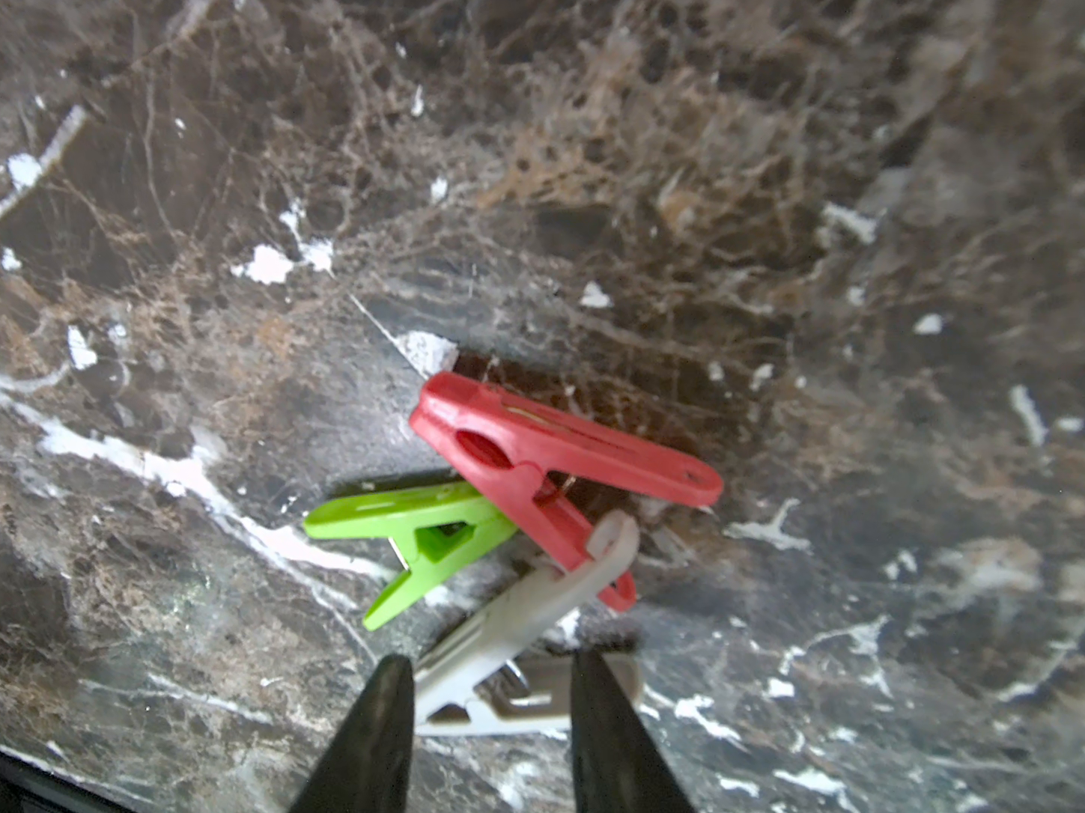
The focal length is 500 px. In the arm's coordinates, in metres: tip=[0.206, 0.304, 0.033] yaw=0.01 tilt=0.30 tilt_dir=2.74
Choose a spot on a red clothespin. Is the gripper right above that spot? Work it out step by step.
Red clothespin: at (499, 437)
Going straight down, the gripper lands at: (507, 635)
Error right in the image ~ -0.002 m
Error up in the image ~ 0.043 m
Image right, in the arm's axes = (cos(yaw), sin(yaw)) = (cos(0.01), sin(0.01)) = (1.000, 0.010)
Image up, in the arm's axes = (-sin(yaw), cos(yaw)) = (-0.010, 1.000)
Move = error right * image right + error up * image up = -0.002 * (1.000, 0.010) + 0.043 * (-0.010, 1.000) = (-0.002, 0.043) m
New position = tip + move = (0.206, 0.304) + (-0.002, 0.043) = (0.204, 0.347) m
Length of the move = sqrt((-0.002)**2 + 0.043**2) = 0.043 m
Lined up (within 0.02 m)? 0.043 >= 0.02, so no
